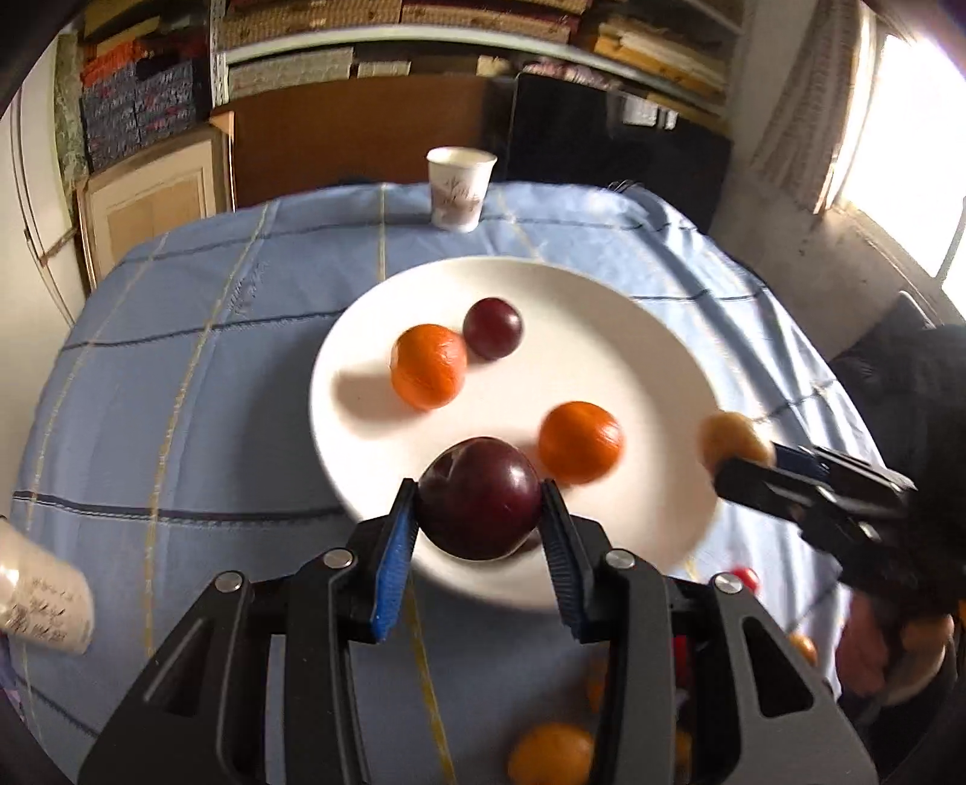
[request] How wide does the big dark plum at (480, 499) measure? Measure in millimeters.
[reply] 36 millimeters, roughly.
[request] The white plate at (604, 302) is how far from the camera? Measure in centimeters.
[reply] It's 28.2 centimeters away.
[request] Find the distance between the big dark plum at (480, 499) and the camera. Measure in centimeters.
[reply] Close to 9.9 centimeters.
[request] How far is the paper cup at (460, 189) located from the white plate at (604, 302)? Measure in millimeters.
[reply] Looks like 190 millimeters.
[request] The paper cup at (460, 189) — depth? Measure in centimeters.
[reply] 33.8 centimeters.
